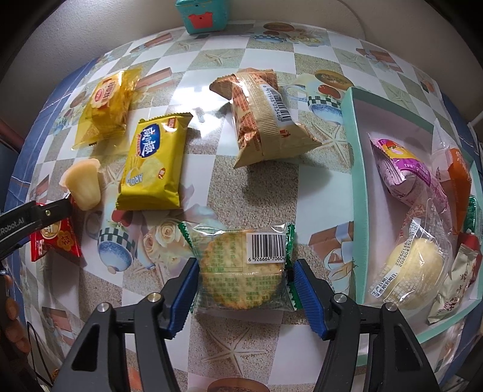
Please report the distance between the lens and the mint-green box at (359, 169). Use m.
About 0.113 metres
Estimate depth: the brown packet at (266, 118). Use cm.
About 11.0 centimetres
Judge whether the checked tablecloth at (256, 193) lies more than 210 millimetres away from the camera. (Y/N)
N
